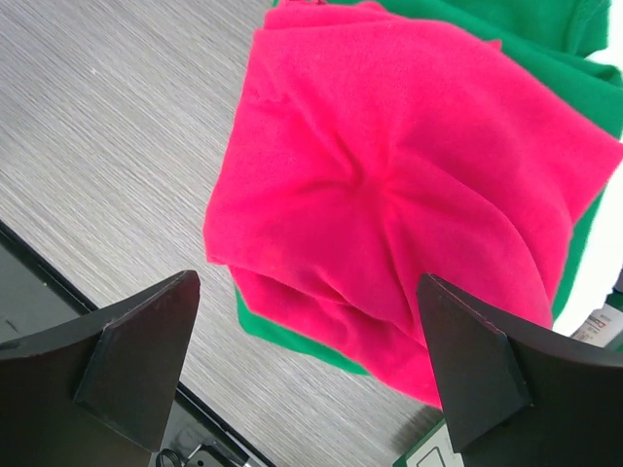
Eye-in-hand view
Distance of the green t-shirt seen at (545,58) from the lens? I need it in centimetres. About 17.1 cm
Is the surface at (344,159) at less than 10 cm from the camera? No
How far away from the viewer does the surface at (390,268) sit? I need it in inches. About 6.9 in
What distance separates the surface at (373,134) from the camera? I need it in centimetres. About 17.4 cm
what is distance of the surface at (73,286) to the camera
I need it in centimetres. About 36.6 cm
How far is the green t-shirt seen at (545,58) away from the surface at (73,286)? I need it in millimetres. About 411 mm
